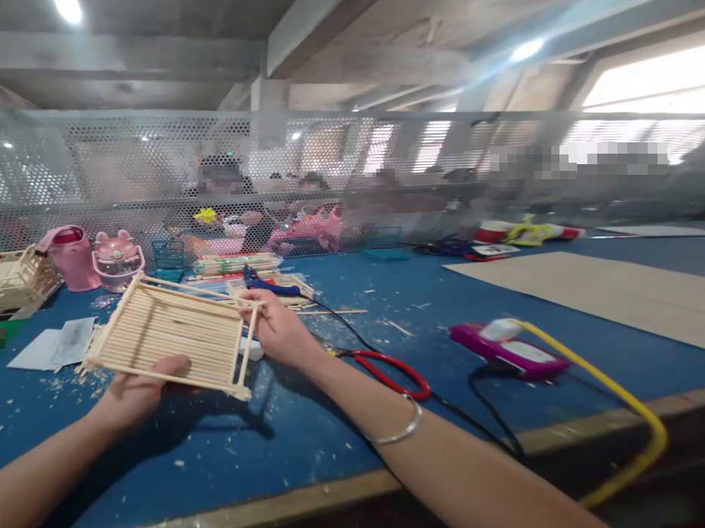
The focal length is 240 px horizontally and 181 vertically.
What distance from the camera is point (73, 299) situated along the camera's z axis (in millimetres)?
327

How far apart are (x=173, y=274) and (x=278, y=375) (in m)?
0.411

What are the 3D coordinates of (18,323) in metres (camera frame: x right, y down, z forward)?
(-0.588, 0.168, 0.226)

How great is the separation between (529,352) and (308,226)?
62.8 centimetres

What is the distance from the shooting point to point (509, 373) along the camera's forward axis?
0.461 meters

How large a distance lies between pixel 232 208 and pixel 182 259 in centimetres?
55.2

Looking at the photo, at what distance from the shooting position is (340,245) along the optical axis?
2.923 ft

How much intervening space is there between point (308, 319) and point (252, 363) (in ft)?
0.536

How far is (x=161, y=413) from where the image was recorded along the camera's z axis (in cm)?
21.8

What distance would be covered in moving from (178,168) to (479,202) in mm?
6028

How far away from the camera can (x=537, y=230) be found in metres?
1.190

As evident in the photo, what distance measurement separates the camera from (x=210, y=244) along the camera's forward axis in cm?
72.9

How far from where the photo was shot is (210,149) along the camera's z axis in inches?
171.32

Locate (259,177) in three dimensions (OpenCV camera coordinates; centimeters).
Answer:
(-121.8, -176.8, 352.0)

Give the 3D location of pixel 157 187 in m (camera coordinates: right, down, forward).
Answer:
(-5.142, -3.089, 5.438)

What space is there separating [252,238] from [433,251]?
22.18 inches

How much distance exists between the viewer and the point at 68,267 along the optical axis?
0.314 meters

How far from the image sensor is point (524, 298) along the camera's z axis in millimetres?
748
